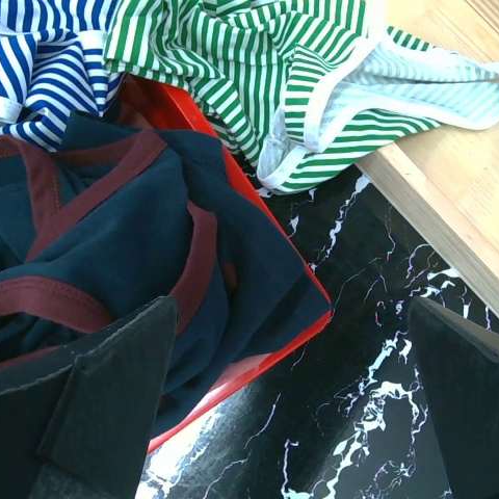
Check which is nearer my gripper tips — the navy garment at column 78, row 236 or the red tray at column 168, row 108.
navy garment
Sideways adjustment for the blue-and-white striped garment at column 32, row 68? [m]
left 0.169
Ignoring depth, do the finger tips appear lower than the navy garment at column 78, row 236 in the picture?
yes
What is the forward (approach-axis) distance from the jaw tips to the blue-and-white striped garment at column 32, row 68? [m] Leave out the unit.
0.181
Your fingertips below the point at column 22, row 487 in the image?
no
